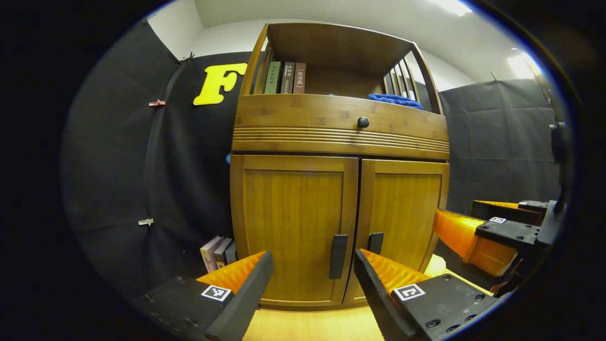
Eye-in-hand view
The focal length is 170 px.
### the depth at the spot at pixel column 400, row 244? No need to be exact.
About 38 cm from the camera.

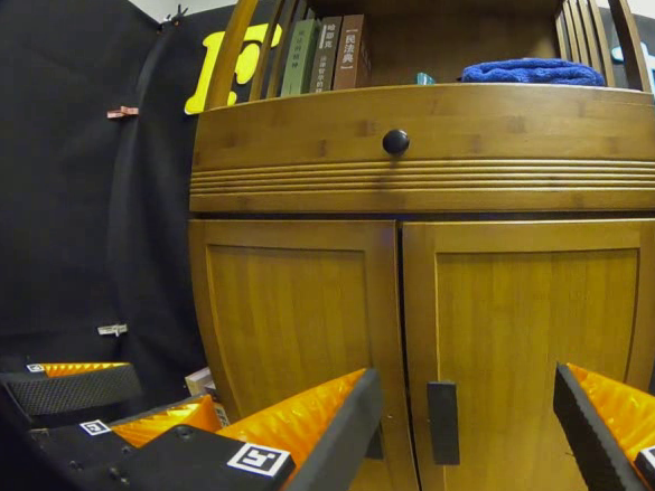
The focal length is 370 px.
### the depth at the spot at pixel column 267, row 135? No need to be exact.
About 41 cm from the camera.

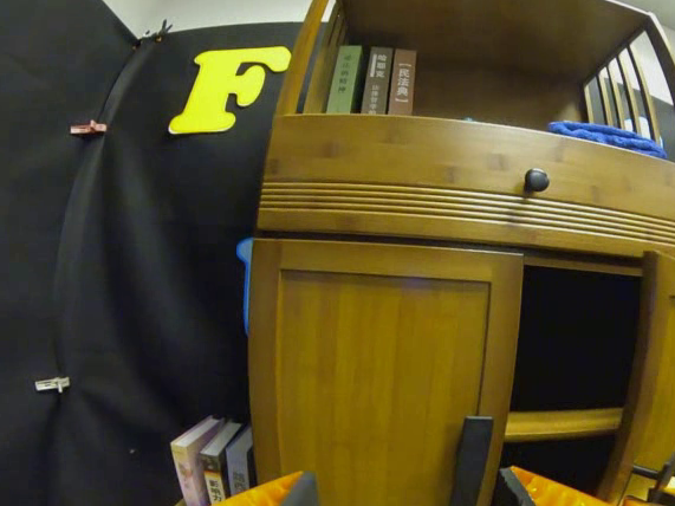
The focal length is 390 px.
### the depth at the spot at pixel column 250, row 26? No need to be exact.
About 93 cm from the camera.

